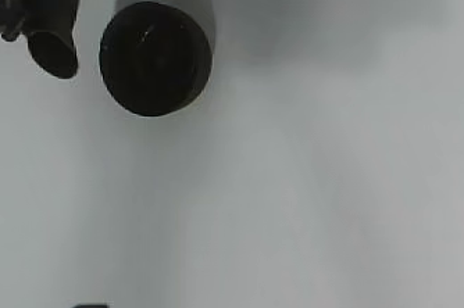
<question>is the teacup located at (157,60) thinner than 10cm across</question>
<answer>Yes</answer>
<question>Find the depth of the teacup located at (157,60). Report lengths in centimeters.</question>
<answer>Around 32.4cm</answer>
